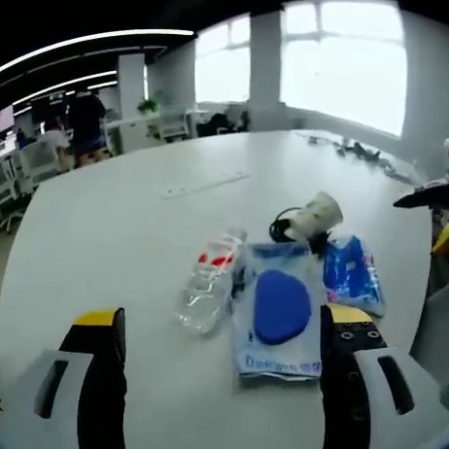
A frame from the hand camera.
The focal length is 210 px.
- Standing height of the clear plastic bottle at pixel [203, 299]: 2 inches
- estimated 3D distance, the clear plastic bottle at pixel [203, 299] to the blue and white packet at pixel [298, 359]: 5 inches
